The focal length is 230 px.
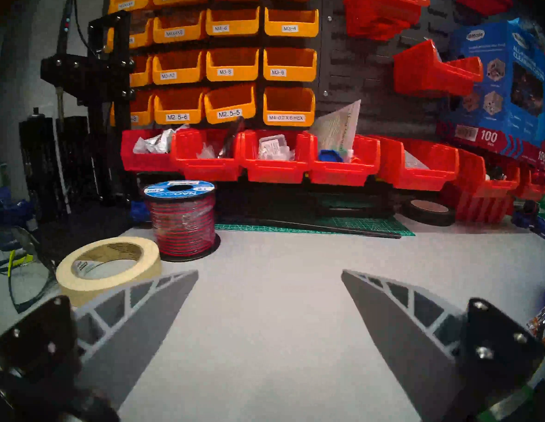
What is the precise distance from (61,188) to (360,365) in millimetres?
519

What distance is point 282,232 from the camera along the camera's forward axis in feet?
1.214

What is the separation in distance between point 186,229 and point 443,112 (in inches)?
21.89

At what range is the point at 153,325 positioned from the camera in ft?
0.252

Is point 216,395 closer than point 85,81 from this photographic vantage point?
Yes

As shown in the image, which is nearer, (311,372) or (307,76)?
(311,372)

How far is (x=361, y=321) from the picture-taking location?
199mm

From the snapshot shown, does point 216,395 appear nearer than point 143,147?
Yes

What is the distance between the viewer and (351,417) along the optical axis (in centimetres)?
11.9

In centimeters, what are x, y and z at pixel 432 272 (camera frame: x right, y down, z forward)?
(20.9, 8.0, 27.1)

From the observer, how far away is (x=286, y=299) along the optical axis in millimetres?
225

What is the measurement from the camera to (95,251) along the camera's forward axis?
0.250 m

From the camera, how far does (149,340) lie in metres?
0.074

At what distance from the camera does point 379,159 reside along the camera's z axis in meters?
0.316

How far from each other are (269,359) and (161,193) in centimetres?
21.9

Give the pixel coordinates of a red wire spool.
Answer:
[181,219]

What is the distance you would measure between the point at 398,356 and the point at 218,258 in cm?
25.1

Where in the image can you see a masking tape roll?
[109, 264]

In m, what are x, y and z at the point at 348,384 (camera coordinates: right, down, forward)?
(0.054, 0.123, 0.142)
